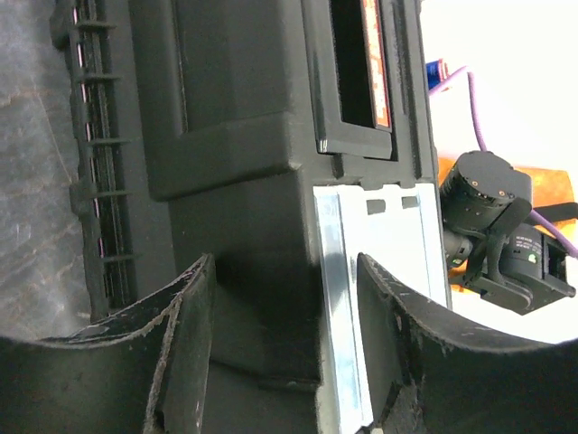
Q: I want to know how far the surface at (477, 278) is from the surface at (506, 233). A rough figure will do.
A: 5 centimeters
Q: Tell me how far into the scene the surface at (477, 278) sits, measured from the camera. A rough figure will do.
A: 33 centimeters
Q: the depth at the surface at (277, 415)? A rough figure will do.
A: 15 centimeters
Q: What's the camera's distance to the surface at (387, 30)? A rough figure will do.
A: 19 centimeters
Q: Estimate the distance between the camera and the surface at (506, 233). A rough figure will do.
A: 32 centimeters
